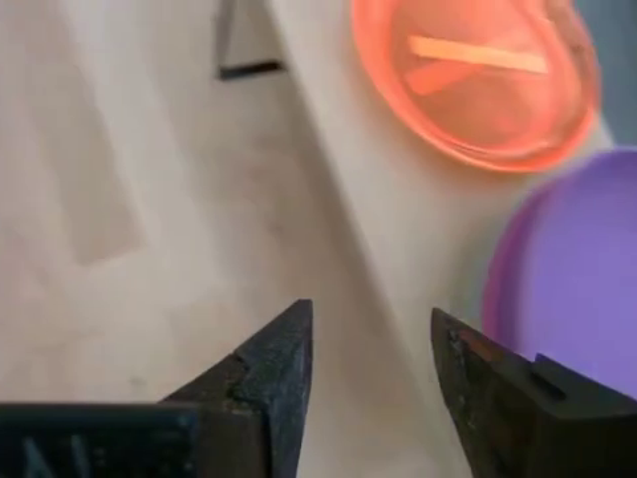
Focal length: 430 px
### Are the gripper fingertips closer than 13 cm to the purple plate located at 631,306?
no

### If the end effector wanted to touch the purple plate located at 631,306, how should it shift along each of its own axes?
right 13.4 cm / down 4.4 cm / forward 8.2 cm

